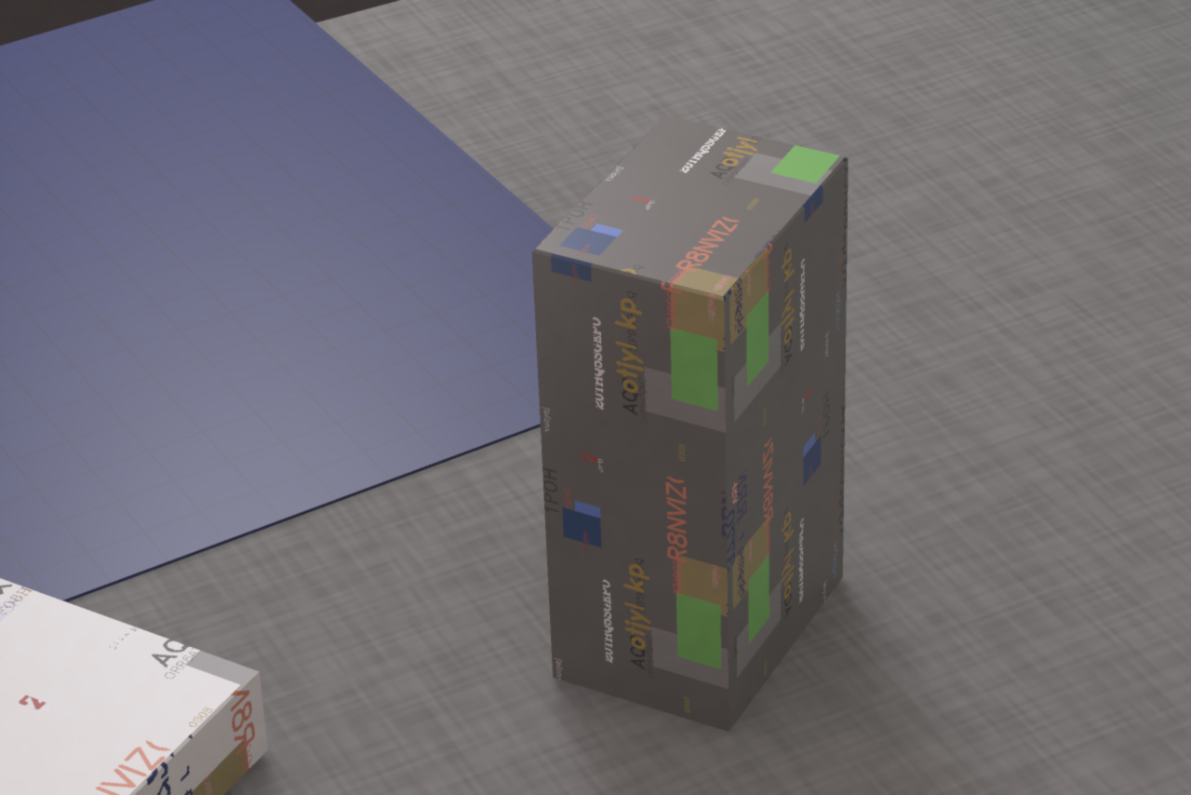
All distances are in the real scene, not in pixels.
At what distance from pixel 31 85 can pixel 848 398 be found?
0.404 meters

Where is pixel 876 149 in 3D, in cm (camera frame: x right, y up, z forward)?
(11.2, 9.8, 135.6)

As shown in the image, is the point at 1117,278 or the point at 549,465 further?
the point at 1117,278

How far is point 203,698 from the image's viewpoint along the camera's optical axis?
103.4cm

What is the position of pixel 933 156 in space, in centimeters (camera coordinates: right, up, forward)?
(13.4, 9.5, 135.0)

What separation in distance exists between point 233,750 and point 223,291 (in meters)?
0.282

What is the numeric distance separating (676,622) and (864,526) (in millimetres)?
123

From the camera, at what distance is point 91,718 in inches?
40.48

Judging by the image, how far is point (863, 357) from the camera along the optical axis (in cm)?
123.5

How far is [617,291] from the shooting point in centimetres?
99.1

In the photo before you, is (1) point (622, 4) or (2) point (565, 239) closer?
(2) point (565, 239)

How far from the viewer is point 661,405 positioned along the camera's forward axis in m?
1.007

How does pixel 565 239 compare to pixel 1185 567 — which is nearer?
pixel 565 239

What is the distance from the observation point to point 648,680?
1070 millimetres

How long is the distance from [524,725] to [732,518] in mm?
104

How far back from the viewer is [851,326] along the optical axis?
125.2cm

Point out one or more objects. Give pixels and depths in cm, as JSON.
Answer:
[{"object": "box", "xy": [693, 416], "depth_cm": 100.3}]

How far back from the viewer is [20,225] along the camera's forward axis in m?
1.326
